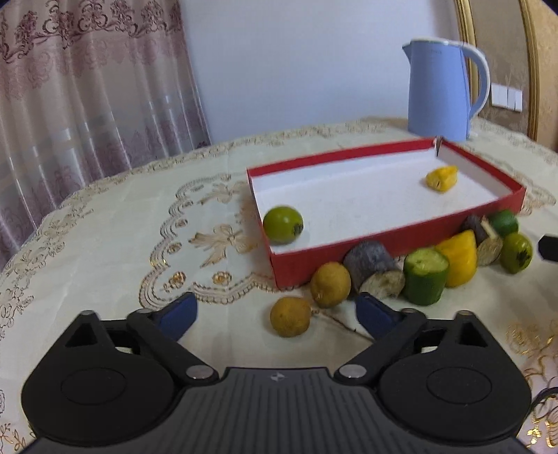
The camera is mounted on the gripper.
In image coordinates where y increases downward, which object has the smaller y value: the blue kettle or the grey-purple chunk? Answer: the blue kettle
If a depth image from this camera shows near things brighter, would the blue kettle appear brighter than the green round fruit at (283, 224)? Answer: no
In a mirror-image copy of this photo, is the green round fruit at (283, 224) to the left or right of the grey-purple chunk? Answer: right
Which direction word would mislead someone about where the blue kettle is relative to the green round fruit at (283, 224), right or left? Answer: left
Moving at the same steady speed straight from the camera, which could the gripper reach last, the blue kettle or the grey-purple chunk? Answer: the blue kettle
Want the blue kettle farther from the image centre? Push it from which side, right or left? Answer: left
